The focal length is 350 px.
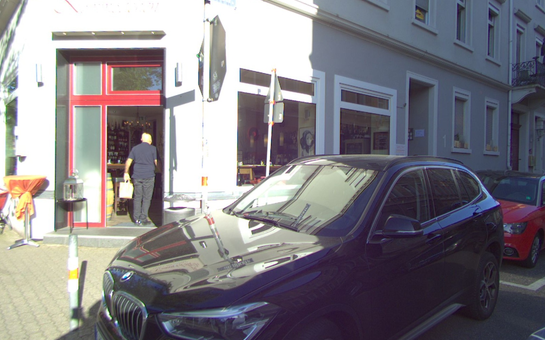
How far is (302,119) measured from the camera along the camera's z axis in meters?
8.20

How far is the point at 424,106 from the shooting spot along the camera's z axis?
37.1 ft

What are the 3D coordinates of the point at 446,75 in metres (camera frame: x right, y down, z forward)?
(5.61, -2.92, 11.31)

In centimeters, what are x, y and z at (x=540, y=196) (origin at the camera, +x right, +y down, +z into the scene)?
(452, 42, 602)

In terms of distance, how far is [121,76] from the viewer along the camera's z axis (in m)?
7.85

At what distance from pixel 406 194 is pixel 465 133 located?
35.9 ft

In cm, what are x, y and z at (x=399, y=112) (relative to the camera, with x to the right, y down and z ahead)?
(351, -154, 974)

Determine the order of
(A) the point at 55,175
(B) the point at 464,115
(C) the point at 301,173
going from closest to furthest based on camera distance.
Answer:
(C) the point at 301,173 → (A) the point at 55,175 → (B) the point at 464,115

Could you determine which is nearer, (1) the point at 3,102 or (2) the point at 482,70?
(1) the point at 3,102

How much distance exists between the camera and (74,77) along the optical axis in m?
6.21

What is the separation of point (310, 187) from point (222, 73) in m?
1.56

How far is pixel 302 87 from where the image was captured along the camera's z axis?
8.16 meters

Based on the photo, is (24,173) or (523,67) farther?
(523,67)

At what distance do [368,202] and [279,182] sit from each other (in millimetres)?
1549

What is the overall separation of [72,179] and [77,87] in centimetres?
169

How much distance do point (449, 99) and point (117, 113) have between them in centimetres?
1247

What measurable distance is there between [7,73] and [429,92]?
38.0ft

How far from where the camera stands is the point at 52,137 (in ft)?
19.5

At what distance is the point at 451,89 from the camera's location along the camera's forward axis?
1158cm

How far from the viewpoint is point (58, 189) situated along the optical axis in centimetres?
599

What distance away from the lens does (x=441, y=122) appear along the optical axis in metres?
11.3

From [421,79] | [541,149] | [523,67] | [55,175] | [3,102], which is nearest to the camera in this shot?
[55,175]

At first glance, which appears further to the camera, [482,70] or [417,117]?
[482,70]
